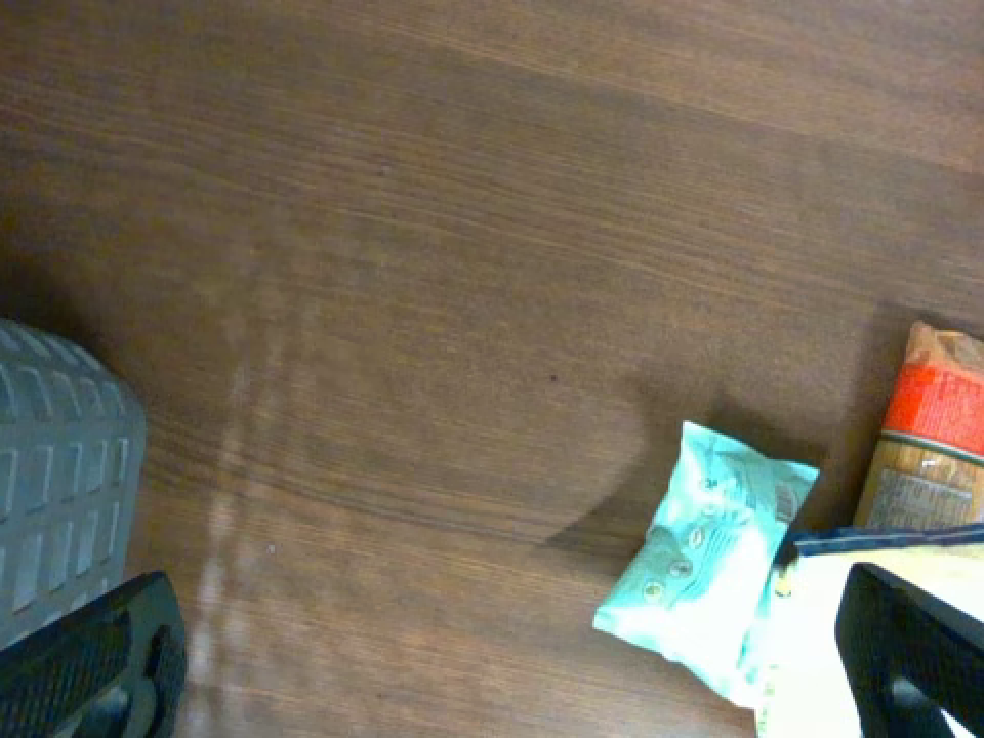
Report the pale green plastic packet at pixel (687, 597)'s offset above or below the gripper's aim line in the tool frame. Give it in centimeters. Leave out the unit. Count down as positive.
17.6

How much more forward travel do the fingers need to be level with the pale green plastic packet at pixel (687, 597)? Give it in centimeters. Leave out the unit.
17.8

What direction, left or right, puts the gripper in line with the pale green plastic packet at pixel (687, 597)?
right

